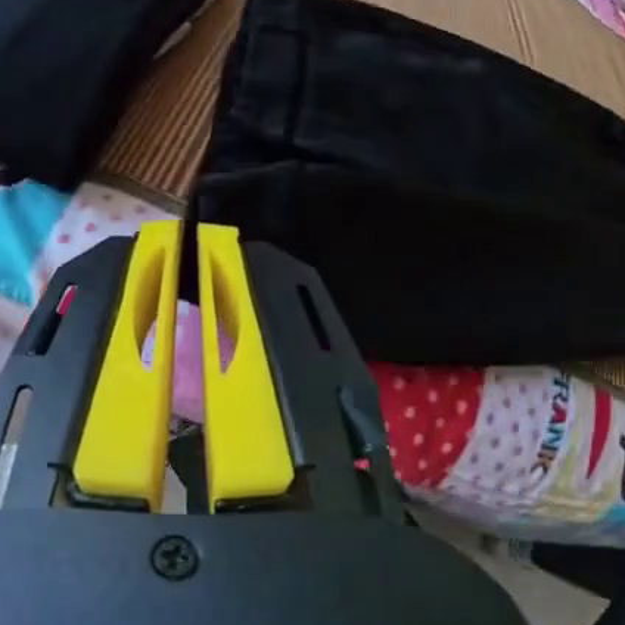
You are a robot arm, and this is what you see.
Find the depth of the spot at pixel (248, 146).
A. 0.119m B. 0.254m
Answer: B
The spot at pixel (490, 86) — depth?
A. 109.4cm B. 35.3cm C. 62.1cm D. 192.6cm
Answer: B
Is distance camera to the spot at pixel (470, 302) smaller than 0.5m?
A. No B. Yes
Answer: B
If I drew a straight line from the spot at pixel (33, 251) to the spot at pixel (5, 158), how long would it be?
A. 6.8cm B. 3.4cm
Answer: A
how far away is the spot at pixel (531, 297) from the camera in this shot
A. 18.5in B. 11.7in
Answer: B
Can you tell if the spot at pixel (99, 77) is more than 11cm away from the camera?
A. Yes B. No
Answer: A
